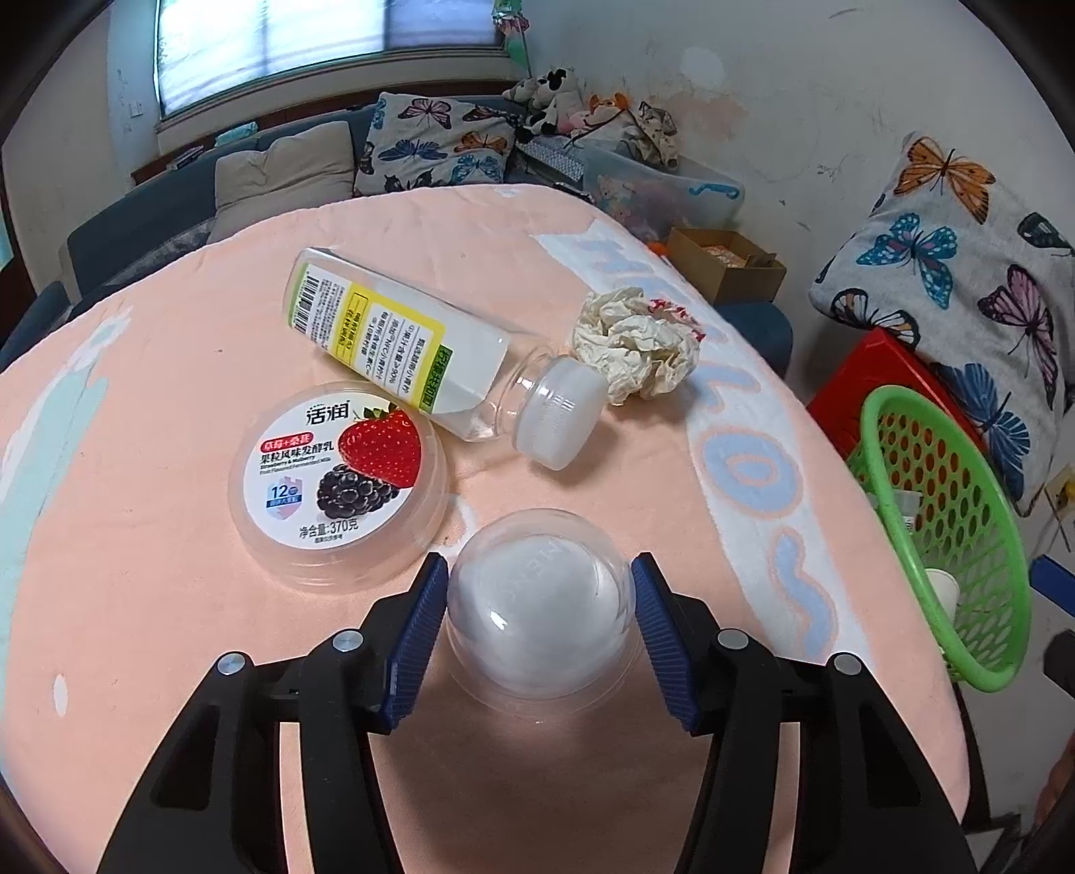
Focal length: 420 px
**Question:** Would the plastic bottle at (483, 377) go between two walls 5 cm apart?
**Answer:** yes

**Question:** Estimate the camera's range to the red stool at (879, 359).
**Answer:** roughly 45.9 cm

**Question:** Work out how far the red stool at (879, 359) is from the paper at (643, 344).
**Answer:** roughly 57.4 cm

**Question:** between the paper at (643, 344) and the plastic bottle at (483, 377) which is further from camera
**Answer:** the paper

